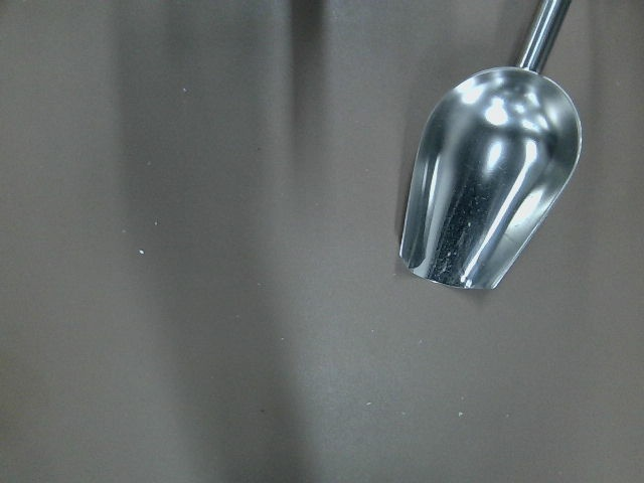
Prompt: From where the camera stands, is point (612, 442) or point (542, 37) closer? Use a full sentence.
Response: Point (612, 442) and point (542, 37) differ in depth, and the closer of them is point (542, 37).

Prompt: What distance separates point (483, 349) from the camera in inches? Use a full sentence.
Response: The camera is separated from point (483, 349) by 13.5 in.

Prompt: I want to know how far point (332, 385) is from the camera. Report lengths in inches. Use a full sentence.
Response: Measured from the camera, point (332, 385) is 13.7 in away.

Prompt: depth from camera for point (234, 348)
Report lengths in inches. Use a full sentence.
Response: The camera sees point (234, 348) at a depth of 13.5 in.

Prompt: What distance separates point (304, 465) from the camera in inches? Use a full sentence.
Response: The photo places point (304, 465) at a depth of 13.9 in.

Prompt: What's the distance from my viewpoint to point (25, 62) in inches? Use a full sentence.
Response: The z-distance from the camera to point (25, 62) is 12.7 in.

